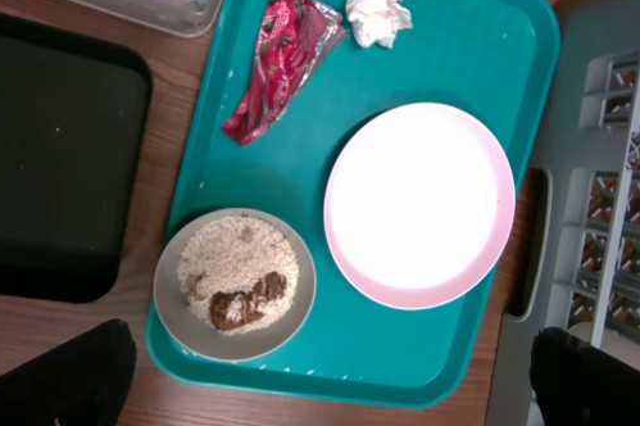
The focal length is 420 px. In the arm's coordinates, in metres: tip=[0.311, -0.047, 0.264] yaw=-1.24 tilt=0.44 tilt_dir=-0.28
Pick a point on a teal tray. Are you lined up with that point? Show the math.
Teal tray: at (507, 41)
Spot straight below the gripper: (251, 203)
Error right in the image ≈ 0.242 m
Error up in the image ≈ 0.151 m
Image right, in the arm's axes = (cos(yaw), sin(yaw)) = (cos(-1.24), sin(-1.24)) = (0.325, -0.946)
Image up, in the arm's axes = (-sin(yaw), cos(yaw)) = (0.946, 0.325)
Move = error right × image right + error up × image up = 0.242 × (0.325, -0.946) + 0.151 × (0.946, 0.325) = (0.221, -0.180) m
Goal = tip + move = (0.311, -0.047) + (0.221, -0.180) = (0.532, -0.227) m
Distance to move = √(0.221² + (-0.180)²) = 0.285 m
Lined up (within 0.02 m)? 0.285 ≥ 0.02, so no
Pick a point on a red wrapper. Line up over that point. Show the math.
Red wrapper: at (278, 59)
Spot straight below the gripper: (251, 203)
Error right in the image ≈ 0.022 m
Error up in the image ≈ 0.116 m
Image right, in the arm's axes = (cos(yaw), sin(yaw)) = (cos(-1.24), sin(-1.24)) = (0.325, -0.946)
Image up, in the arm's axes = (-sin(yaw), cos(yaw)) = (0.946, 0.325)
Move = error right × image right + error up × image up = 0.022 × (0.325, -0.946) + 0.116 × (0.946, 0.325) = (0.117, 0.017) m
Goal = tip + move = (0.311, -0.047) + (0.117, 0.017) = (0.428, -0.030) m
Distance to move = √(0.117² + 0.017²) = 0.118 m
Already lined up (within 0.02 m)? 0.118 ≥ 0.02, so no
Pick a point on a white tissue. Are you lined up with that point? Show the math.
White tissue: at (381, 12)
Spot straight below the gripper: (251, 203)
Error right in the image ≈ 0.104 m
Error up in the image ≈ 0.157 m
Image right, in the arm's axes = (cos(yaw), sin(yaw)) = (cos(-1.24), sin(-1.24)) = (0.325, -0.946)
Image up, in the arm's axes = (-sin(yaw), cos(yaw)) = (0.946, 0.325)
Move = error right × image right + error up × image up = 0.104 × (0.325, -0.946) + 0.157 × (0.946, 0.325) = (0.182, -0.047) m
Goal = tip + move = (0.311, -0.047) + (0.182, -0.047) = (0.493, -0.094) m
Distance to move = √(0.182² + (-0.047)²) = 0.188 m
Lined up (within 0.02 m)? 0.188 ≥ 0.02, so no
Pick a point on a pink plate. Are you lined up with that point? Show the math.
Pink plate: at (418, 204)
Spot straight below the gripper: (251, 203)
Error right in the image ≈ 0.153 m
Error up in the image ≈ -0.004 m
Image right, in the arm's axes = (cos(yaw), sin(yaw)) = (cos(-1.24), sin(-1.24)) = (0.325, -0.946)
Image up, in the arm's axes = (-sin(yaw), cos(yaw)) = (0.946, 0.325)
Move = error right × image right + error up × image up = 0.153 × (0.325, -0.946) + (-0.004) × (0.946, 0.325) = (0.046, -0.146) m
Goal = tip + move = (0.311, -0.047) + (0.046, -0.146) = (0.357, -0.193) m
Distance to move = √(0.046² + (-0.146)²) = 0.153 m
Lined up (within 0.02 m)? 0.153 ≥ 0.02, so no
